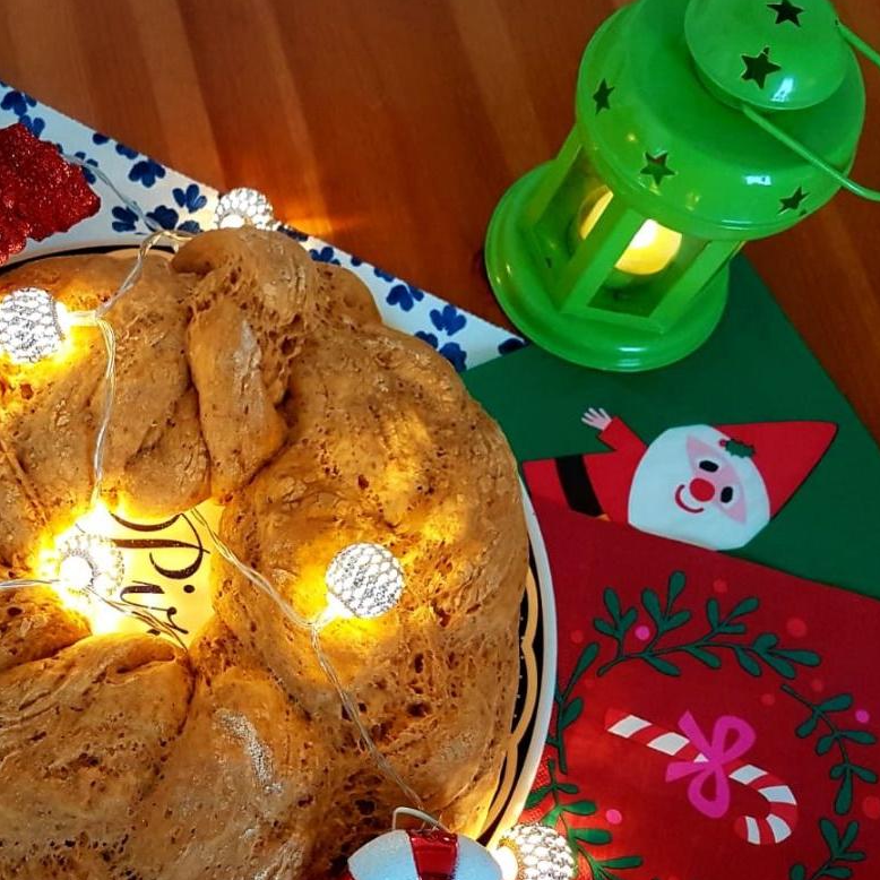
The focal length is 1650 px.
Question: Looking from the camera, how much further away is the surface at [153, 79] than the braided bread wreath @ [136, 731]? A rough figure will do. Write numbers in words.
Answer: nineteen centimetres

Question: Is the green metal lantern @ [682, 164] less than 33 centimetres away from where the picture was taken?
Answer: no

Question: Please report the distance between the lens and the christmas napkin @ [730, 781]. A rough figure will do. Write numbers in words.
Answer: sixty centimetres

